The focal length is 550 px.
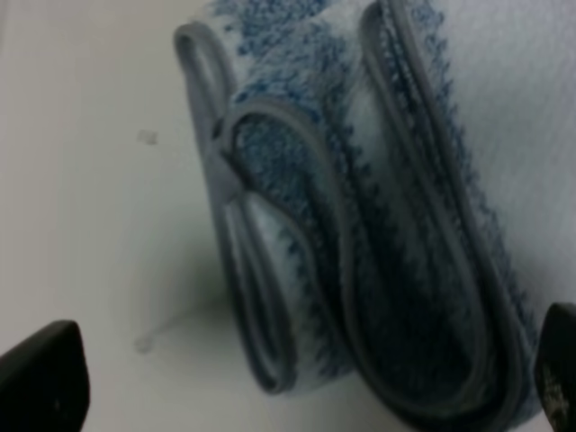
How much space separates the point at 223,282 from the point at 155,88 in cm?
8.9

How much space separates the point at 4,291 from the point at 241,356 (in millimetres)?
104

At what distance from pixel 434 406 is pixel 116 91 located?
176 millimetres

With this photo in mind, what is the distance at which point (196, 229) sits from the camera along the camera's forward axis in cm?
24.0

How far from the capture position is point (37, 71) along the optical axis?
211 mm

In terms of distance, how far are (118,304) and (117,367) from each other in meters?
0.026

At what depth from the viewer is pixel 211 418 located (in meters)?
0.252

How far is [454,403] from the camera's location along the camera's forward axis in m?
0.209

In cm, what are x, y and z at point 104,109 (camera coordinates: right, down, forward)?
(-7.4, -4.2, 22.1)

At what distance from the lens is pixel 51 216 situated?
0.217 metres

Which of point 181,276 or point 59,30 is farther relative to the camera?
point 181,276

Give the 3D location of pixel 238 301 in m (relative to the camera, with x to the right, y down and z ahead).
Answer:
(-0.023, 0.040, 0.251)

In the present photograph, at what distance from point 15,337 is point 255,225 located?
4.09 inches

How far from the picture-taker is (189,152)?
0.774ft

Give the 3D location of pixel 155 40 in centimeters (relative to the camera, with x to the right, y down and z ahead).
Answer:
(-5.5, -7.1, 22.6)

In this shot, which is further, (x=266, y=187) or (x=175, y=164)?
(x=175, y=164)

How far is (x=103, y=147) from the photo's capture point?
22.2 cm

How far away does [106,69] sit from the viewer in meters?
0.220

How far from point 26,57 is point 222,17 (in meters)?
0.076

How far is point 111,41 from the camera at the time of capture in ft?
0.721
